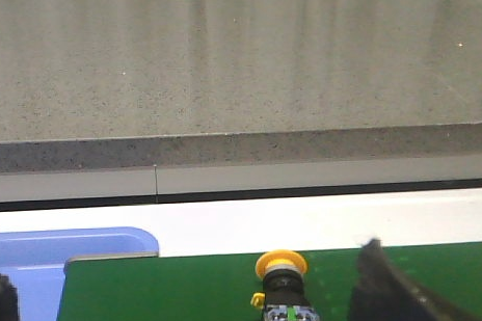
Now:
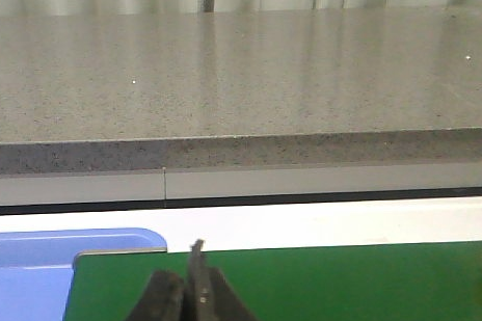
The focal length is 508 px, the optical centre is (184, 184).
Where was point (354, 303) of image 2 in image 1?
[343, 311]
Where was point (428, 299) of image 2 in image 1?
hidden
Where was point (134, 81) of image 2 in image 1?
[124, 72]
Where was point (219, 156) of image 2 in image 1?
[210, 153]
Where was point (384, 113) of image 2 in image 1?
[376, 107]
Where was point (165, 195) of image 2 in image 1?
[157, 191]
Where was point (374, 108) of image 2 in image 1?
[366, 102]
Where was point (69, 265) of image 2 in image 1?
[62, 267]
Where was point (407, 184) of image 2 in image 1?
[397, 178]
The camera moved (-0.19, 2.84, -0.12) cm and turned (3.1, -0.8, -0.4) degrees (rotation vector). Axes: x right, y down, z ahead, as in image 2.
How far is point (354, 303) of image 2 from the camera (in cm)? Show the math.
Same point in image 1: (343, 311)
Lens distortion: small
With the camera's turn undone = (343, 311) rotated by (-3.1, 0.8, 0.4) degrees = (352, 342)
Disparity in y = 342 - 303 = 39 px
Pixels from centre = 342 - 184 = 158 px
Depth = (focal length · move down - pixels from centre · move ahead) / disparity = (508 · 2.84 - 158 · (-0.12)) / 39 = (1442.72 - (-18.96)) / 39 = 1461.68 / 39 = 37.5 cm
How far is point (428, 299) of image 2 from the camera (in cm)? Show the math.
Same point in image 1: hidden, so can't triangulate
Depth by eye ≈ 37.6 cm
